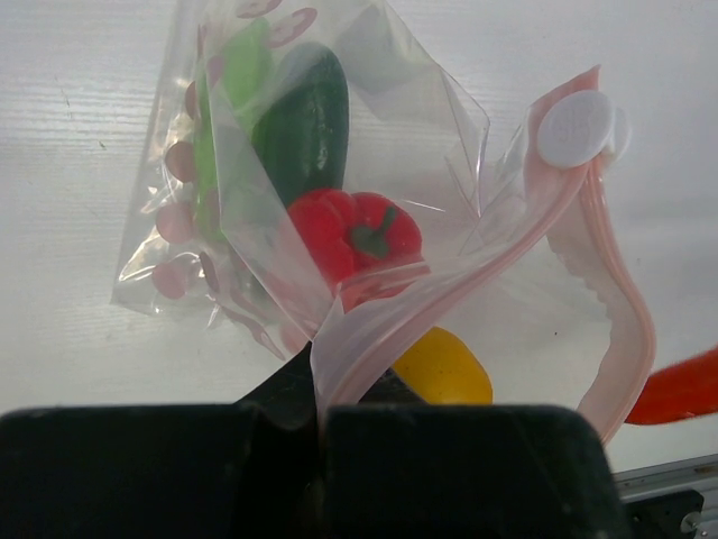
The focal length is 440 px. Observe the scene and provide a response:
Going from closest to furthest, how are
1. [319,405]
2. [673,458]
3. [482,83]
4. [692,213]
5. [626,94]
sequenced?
1. [319,405]
2. [482,83]
3. [626,94]
4. [692,213]
5. [673,458]

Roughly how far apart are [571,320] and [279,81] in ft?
1.032

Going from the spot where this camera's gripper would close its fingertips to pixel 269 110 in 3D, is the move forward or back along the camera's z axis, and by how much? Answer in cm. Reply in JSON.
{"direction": "forward", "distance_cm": 13.4}

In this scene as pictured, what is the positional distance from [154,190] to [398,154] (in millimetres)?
169

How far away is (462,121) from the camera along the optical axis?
0.320 meters

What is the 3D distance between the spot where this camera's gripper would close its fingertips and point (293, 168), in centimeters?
16.8

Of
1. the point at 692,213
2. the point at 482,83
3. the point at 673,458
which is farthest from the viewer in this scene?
the point at 673,458

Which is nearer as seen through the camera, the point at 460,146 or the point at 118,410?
the point at 118,410

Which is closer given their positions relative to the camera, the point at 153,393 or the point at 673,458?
the point at 153,393

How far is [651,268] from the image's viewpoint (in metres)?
0.398

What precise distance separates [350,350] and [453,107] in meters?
0.260

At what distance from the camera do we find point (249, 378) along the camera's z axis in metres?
0.341

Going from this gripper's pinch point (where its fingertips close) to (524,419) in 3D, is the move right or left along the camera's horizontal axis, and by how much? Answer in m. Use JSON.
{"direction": "right", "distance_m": 0.018}

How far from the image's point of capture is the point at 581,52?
12.86 inches

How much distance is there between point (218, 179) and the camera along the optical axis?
0.934ft

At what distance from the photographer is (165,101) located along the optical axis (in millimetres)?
273

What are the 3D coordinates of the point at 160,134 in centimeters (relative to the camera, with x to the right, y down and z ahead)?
(-12.8, -9.0, 27.7)

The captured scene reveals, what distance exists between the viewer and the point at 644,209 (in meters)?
0.378

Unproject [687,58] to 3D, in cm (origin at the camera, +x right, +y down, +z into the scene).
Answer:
(25.9, -17.3, 34.7)

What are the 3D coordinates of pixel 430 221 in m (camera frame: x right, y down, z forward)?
(0.052, -0.041, 0.334)

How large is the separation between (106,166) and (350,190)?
0.526 ft

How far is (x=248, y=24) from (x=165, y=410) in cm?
29.4

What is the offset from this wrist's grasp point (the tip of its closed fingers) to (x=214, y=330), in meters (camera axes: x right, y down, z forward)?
(-0.103, 0.024, 0.174)

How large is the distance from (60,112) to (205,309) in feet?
0.498

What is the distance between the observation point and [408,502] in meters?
0.030

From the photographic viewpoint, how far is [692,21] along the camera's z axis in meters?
0.339

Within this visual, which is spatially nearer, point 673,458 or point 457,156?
point 457,156
